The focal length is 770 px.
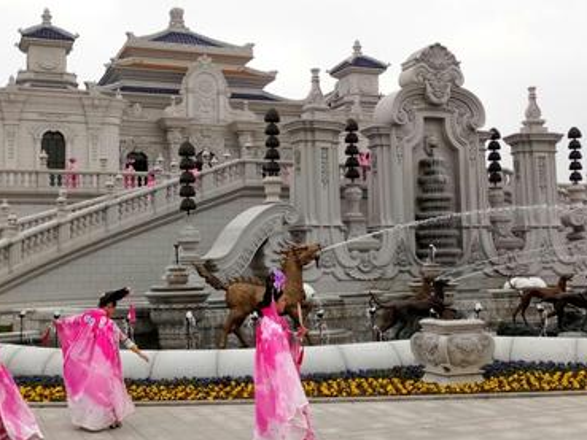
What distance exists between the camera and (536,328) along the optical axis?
18.8 metres

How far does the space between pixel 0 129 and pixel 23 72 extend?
4.65 meters

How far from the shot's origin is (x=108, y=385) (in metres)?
9.67

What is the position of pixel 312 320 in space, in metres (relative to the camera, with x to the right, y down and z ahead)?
(0.48, 2.50, 19.25)

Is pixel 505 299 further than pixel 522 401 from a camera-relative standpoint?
Yes

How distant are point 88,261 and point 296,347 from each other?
17.2 metres

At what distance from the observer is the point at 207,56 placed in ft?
157

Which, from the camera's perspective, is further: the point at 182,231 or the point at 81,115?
the point at 81,115

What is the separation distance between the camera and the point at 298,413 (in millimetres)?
7373

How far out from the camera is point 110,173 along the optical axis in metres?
31.9

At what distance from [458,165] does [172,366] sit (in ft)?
51.1

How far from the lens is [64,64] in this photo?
44.5 metres

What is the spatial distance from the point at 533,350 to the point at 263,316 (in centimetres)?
741

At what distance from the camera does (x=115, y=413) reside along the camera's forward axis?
958cm

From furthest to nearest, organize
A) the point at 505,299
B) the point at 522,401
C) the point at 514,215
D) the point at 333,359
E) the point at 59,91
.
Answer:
the point at 59,91 > the point at 514,215 > the point at 505,299 > the point at 333,359 > the point at 522,401

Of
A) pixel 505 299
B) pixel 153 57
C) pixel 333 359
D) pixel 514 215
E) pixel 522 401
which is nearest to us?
pixel 522 401

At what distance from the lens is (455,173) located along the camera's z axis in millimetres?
25653

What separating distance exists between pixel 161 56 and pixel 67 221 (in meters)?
28.8

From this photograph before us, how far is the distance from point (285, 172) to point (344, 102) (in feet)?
80.3

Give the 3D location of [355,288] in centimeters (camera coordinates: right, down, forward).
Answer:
(179, 197, 2227)

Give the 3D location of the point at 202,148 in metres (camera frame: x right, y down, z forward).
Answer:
(-5.29, -4.18, 44.99)

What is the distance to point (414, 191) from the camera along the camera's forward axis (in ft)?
81.6
